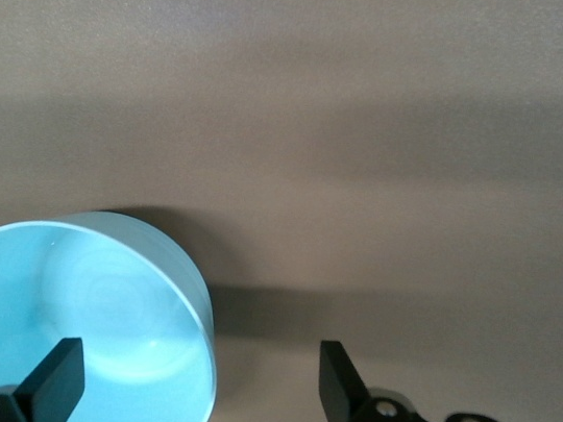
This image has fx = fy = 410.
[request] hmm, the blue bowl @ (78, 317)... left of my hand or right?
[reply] left
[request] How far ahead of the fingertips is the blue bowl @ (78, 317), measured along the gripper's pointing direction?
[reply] 42 mm
